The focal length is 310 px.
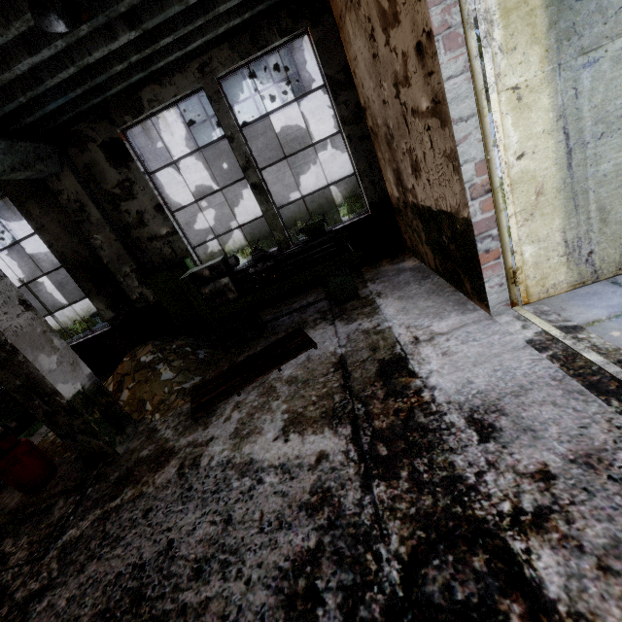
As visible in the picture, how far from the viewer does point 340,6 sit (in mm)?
4492

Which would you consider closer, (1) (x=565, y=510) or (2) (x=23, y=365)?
(1) (x=565, y=510)

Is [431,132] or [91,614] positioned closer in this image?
[91,614]

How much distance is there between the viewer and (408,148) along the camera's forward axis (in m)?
4.09

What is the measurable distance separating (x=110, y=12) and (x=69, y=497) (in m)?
5.68

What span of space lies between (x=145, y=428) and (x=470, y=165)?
5.36 m

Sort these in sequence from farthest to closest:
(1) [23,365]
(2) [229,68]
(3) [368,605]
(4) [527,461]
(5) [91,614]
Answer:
(2) [229,68]
(1) [23,365]
(5) [91,614]
(4) [527,461]
(3) [368,605]

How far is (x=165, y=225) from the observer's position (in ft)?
20.4

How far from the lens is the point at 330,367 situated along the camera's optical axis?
4051 mm

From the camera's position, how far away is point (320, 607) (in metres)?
1.92

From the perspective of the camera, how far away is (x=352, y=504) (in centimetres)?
239

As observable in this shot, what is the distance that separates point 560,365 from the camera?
2.69m

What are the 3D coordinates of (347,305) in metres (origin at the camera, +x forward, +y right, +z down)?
(5.44, 0.64, -0.09)

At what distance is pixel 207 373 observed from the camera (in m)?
5.37

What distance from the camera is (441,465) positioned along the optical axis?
93.5 inches

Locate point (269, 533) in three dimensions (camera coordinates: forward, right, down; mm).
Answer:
(2469, -328, 1763)

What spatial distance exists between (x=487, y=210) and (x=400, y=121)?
5.80 ft

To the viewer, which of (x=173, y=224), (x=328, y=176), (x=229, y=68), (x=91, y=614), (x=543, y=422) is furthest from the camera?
(x=328, y=176)

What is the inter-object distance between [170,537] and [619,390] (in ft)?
12.7

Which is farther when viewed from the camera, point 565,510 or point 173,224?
point 173,224

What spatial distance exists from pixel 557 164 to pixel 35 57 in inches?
220

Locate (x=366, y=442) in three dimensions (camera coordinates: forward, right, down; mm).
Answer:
(2828, 508, 1198)

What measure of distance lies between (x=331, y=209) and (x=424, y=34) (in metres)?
11.8
